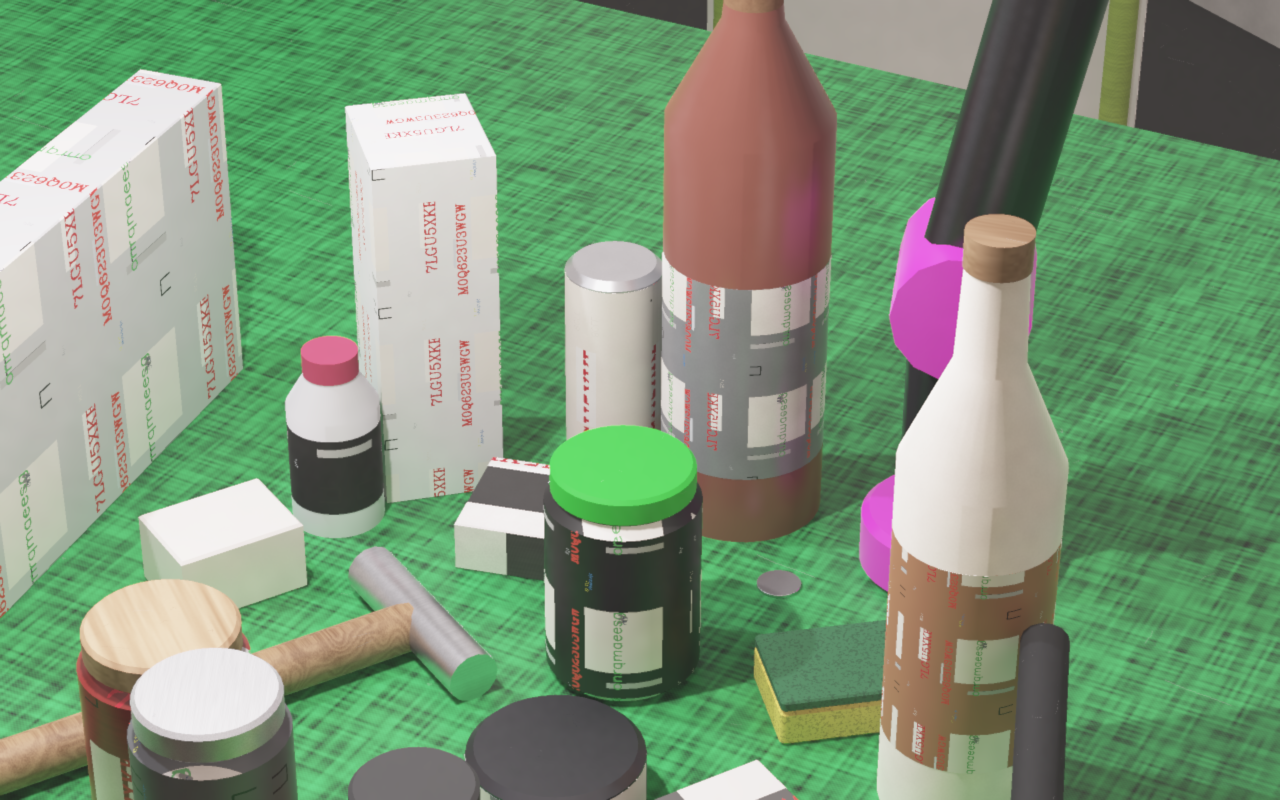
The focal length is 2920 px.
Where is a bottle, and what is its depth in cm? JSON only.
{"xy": [971, 540], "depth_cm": 127.1}
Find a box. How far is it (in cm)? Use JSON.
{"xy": [427, 289], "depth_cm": 153.5}
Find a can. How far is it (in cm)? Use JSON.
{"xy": [613, 337], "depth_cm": 155.0}
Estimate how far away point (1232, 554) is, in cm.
156.0
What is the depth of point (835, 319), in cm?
177.4
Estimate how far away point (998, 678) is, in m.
1.31
